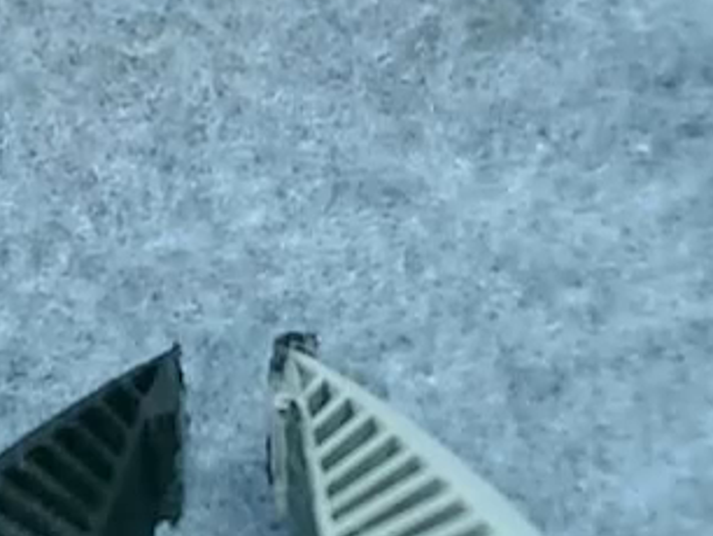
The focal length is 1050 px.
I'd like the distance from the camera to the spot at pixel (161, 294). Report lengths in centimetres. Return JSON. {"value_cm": 13.5}
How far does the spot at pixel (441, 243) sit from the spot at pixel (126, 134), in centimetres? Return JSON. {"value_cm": 4.3}
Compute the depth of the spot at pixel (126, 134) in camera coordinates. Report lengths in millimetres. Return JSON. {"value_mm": 135}
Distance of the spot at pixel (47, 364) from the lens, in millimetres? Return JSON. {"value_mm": 137}
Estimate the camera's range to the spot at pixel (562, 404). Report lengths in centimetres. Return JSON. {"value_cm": 12.7}
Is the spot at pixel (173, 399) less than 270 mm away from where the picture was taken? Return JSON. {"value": true}
